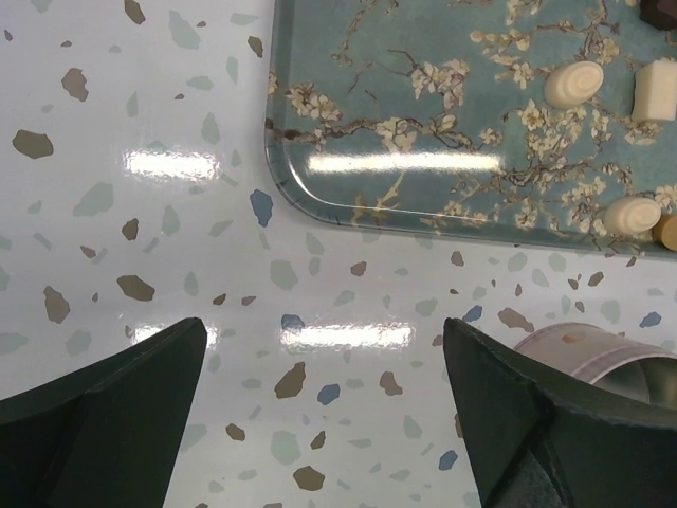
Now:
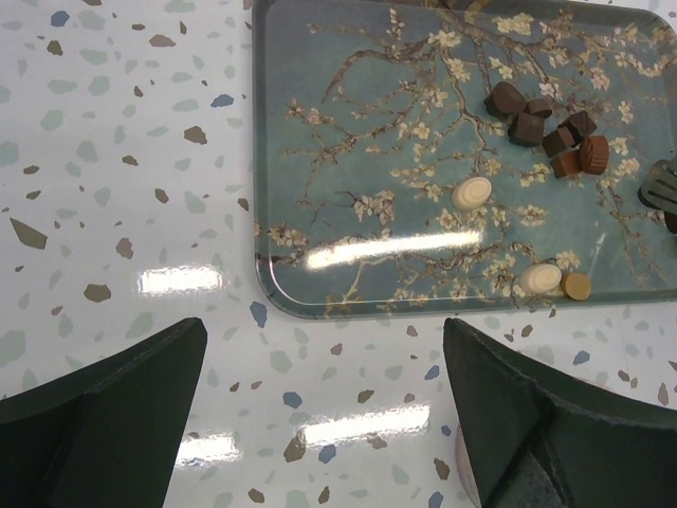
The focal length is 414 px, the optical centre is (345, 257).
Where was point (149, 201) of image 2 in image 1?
[116, 18]
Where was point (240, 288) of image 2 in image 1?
[239, 168]
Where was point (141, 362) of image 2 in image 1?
on the gripper
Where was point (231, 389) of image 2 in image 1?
[214, 302]
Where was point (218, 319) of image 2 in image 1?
[205, 206]
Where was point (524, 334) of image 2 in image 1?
[591, 283]
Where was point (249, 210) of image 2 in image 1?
[262, 56]
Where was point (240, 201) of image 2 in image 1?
[251, 41]
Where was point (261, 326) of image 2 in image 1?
[263, 224]
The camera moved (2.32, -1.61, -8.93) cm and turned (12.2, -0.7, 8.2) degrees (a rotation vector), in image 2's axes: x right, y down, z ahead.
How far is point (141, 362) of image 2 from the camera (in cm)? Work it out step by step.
Match in image 1: it moves with the camera, so can't triangulate
Depth ≈ 10.0 cm
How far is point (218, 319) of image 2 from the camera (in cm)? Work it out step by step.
Match in image 1: (205, 206)
Lens distortion: small
Without the rotation = (205, 206) rotated by (-12.2, 0.7, -8.2) degrees = (211, 314)
Disparity in x = 211 − 218 = -7 px, too small to triangulate
Depth ≈ 32.6 cm
